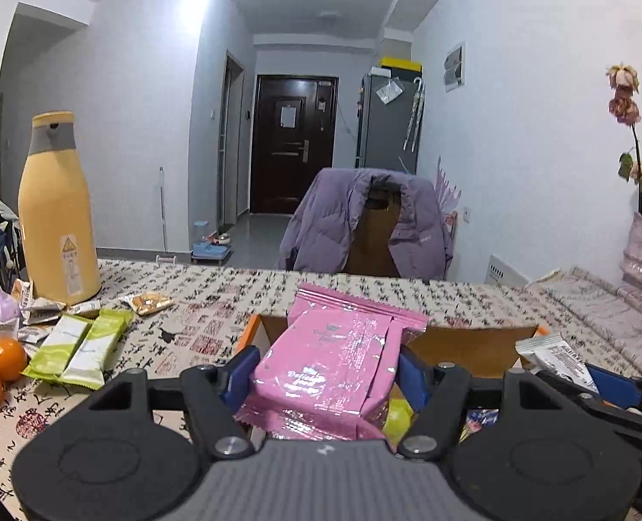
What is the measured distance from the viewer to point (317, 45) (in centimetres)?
382.1

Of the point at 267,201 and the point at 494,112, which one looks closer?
the point at 494,112

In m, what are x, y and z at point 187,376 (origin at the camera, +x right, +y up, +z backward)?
(-0.043, -0.037, -0.092)

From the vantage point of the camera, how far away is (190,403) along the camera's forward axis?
76mm

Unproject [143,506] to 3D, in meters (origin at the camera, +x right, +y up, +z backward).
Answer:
(-0.030, -0.040, -0.036)

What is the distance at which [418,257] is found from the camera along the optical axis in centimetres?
110.7

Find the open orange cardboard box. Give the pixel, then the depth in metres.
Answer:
(472, 352), 0.321 metres

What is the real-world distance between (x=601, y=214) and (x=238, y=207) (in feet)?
13.276

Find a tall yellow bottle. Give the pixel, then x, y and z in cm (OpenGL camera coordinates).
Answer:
[55,214], at (-39.5, 7.4, -35.7)

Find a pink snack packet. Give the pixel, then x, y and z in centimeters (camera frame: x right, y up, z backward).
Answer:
[334, 365], at (0.5, -4.3, -12.8)

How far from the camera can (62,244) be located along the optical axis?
1.227 ft

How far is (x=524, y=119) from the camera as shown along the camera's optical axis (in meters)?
1.143

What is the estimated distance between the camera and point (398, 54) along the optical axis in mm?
3057

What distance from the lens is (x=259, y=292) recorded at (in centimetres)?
52.2

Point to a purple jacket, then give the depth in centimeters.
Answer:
(332, 218), 111.0 centimeters

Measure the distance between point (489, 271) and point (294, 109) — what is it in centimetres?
379.7

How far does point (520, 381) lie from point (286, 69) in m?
4.853

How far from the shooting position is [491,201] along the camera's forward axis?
150.4 cm

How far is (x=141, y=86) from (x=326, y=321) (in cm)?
293.3

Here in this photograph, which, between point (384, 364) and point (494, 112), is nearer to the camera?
point (384, 364)
